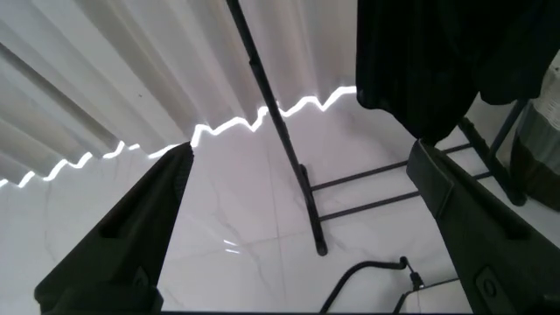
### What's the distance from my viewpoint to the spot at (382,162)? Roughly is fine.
~123 cm.

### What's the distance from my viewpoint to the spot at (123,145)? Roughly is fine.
~162 cm.

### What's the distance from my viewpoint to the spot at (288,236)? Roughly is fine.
~115 cm.

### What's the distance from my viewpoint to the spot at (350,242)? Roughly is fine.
~108 cm.

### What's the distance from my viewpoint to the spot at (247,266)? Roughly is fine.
~112 cm.

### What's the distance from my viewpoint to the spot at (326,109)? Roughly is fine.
~145 cm.

